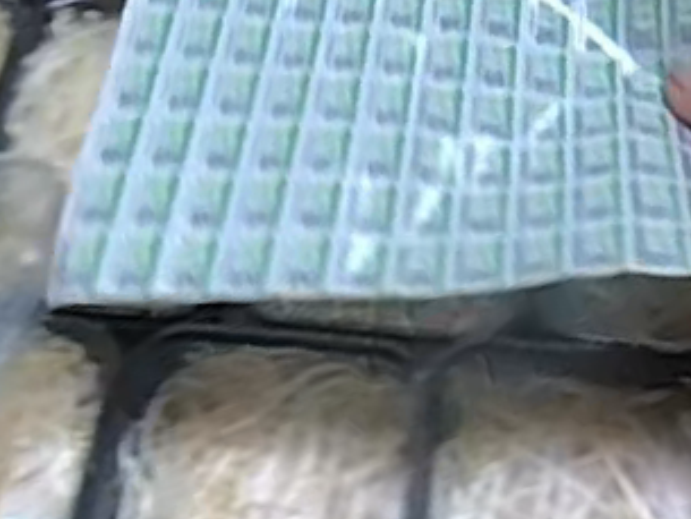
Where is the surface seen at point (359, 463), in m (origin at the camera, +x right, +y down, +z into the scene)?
(0.006, 0.077, 0.513)

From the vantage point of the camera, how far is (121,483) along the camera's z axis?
20.48 inches

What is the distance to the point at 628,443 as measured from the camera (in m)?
0.512

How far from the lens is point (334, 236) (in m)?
0.470

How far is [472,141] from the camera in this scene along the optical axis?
507mm

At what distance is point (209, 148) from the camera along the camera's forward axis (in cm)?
50.6

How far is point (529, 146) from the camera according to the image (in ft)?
1.649

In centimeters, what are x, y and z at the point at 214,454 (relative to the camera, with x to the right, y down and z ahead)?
(-5.0, 7.5, 52.2)

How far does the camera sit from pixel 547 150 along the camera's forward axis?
49.8cm

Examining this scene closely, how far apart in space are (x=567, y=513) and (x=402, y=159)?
14.4cm

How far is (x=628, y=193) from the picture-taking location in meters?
0.466

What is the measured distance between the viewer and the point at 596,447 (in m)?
0.510

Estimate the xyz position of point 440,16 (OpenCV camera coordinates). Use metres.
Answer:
(0.040, -0.101, 0.551)
